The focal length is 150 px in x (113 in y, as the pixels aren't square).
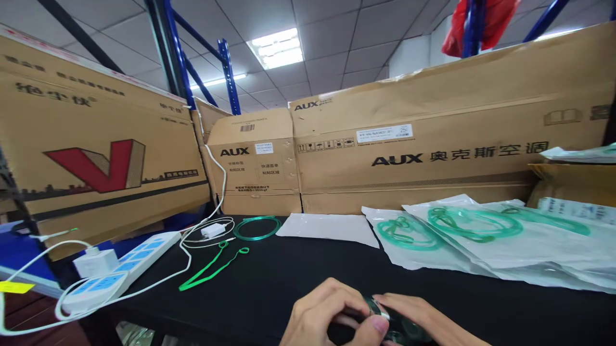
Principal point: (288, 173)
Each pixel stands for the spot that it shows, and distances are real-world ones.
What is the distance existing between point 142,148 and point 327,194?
0.580m

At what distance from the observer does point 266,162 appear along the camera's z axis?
0.554m

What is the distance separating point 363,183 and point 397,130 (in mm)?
227

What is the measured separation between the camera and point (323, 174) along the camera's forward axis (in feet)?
1.681

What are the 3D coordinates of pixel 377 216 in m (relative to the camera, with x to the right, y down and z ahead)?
(0.275, 0.175, 0.469)

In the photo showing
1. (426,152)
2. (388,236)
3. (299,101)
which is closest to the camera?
(388,236)

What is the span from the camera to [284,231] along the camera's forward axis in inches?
17.07

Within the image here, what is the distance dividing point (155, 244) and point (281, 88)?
293.4 cm

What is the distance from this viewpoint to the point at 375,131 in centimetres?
45.3

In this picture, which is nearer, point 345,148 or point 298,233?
point 298,233

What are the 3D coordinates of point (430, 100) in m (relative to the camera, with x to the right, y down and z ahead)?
(0.394, -0.272, 0.422)

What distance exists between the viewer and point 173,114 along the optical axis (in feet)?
1.690

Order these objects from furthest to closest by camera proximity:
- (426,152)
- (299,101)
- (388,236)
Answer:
(299,101)
(426,152)
(388,236)

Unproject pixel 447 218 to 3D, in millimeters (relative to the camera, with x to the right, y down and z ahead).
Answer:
(405, 151, 385)

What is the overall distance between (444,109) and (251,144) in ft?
1.912

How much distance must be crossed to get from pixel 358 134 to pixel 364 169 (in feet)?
0.465

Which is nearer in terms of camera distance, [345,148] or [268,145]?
[345,148]

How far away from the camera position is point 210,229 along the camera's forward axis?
0.473 m

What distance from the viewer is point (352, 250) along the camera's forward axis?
1.135ft

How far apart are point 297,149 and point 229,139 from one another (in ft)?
0.885

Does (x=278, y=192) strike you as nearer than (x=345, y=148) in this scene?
No

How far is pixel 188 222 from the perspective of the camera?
23.44 inches

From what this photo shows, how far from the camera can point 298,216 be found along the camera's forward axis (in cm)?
54.8
